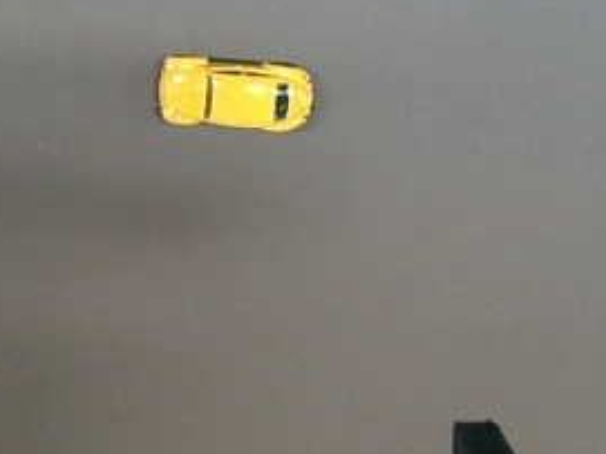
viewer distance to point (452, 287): 657 mm
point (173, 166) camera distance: 626 mm
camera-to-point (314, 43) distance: 600 mm
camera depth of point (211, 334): 669 mm
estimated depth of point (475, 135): 621 mm
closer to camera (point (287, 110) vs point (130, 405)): point (287, 110)
